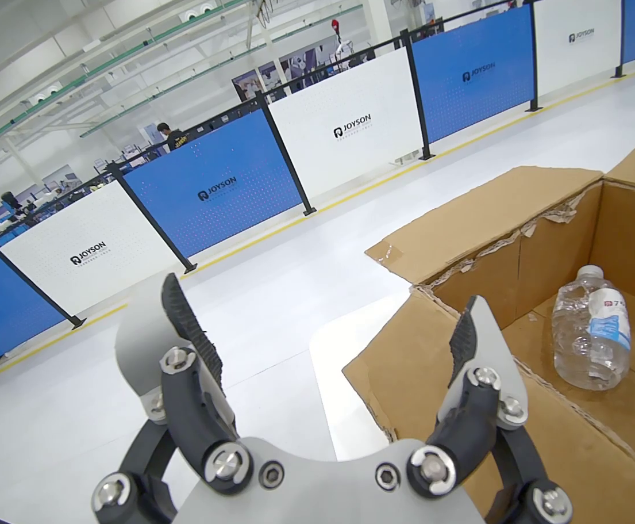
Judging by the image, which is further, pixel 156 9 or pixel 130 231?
pixel 156 9

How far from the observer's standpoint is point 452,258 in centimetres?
33.2

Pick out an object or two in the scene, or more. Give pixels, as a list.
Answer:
- box (573, 427)

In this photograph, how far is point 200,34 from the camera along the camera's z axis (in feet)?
24.914

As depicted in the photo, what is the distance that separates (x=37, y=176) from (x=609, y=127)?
11996 millimetres

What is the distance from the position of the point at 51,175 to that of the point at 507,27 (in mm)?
10873

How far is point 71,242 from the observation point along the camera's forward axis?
266.2cm

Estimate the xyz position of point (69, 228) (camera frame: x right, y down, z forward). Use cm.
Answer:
(-237.2, -32.4, 261.3)

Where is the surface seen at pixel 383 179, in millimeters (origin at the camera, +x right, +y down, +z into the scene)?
(694, -861, 2930)

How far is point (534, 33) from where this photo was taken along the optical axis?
2.672 m

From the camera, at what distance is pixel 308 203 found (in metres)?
2.890

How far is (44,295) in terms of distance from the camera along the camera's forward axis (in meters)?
2.804

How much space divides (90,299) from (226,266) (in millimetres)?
1651

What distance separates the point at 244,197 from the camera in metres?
2.791

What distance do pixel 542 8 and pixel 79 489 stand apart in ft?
17.356

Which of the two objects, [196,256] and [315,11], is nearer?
[196,256]

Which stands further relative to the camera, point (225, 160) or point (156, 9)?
point (156, 9)

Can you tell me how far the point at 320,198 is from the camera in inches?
118.09
